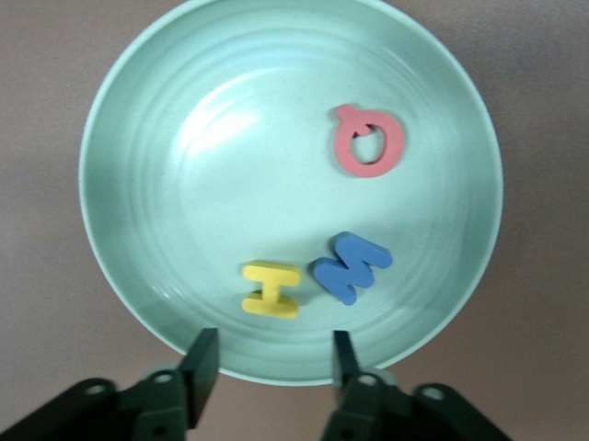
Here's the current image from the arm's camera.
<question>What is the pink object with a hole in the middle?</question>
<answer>It is a pink toy letter that looks like a Q.</answer>
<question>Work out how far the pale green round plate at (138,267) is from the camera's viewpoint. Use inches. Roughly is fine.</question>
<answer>8 inches</answer>
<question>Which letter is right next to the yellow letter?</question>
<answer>The blue letter is right next to the yellow one.</answer>
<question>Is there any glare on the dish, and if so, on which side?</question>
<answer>Yes, on the left side.</answer>
